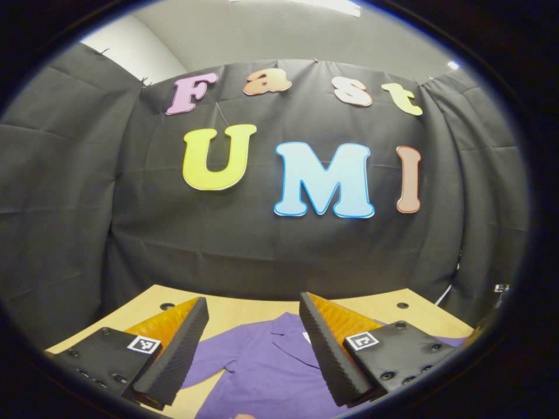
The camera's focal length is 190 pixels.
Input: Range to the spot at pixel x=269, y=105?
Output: About 82.7 centimeters from the camera.
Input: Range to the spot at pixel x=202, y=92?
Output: About 91.9 centimeters from the camera.
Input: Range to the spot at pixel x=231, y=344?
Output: About 36.0 centimeters from the camera.
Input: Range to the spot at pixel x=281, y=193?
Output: About 73.2 centimeters from the camera.
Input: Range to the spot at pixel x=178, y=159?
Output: About 83.2 centimeters from the camera.
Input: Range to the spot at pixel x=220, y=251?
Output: About 72.6 centimeters from the camera.
